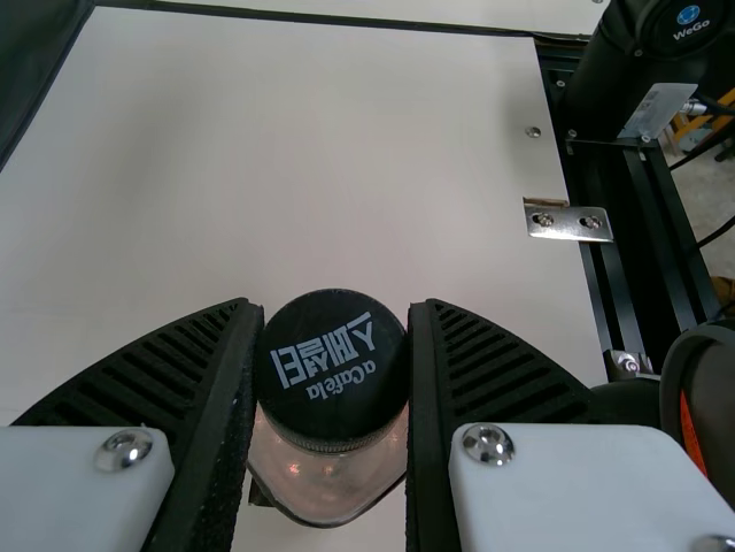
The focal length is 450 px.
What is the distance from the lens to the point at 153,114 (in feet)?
1.294

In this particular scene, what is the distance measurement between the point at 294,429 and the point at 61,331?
0.864 feet

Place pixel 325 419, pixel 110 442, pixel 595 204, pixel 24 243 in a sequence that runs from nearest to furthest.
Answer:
1. pixel 110 442
2. pixel 325 419
3. pixel 24 243
4. pixel 595 204

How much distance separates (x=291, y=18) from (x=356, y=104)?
14.8 centimetres

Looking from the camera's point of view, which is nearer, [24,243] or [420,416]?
[420,416]

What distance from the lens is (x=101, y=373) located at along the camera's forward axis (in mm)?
89

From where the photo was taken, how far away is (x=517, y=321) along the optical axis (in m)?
0.319

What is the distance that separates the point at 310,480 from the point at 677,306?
0.331 metres

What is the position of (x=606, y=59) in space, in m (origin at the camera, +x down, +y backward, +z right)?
(-0.176, -0.372, 0.201)

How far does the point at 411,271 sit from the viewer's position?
0.333 m

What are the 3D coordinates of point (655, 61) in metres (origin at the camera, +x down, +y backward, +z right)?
(-0.164, -0.351, 0.228)

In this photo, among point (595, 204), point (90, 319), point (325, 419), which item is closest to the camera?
point (325, 419)

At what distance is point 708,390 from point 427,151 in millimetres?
268

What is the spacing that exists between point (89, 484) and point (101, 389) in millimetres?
28

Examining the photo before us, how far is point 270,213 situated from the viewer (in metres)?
0.350

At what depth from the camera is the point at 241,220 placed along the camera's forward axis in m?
0.345

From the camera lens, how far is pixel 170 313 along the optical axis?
30.4 cm

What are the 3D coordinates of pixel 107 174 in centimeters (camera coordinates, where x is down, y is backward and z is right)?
(-7.7, -35.9, -21.0)

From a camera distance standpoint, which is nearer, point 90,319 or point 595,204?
point 90,319

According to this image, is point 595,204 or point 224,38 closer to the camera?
point 595,204

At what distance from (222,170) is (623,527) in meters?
0.365

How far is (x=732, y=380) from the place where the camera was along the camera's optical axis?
0.192 m

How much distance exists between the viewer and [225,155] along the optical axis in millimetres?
376
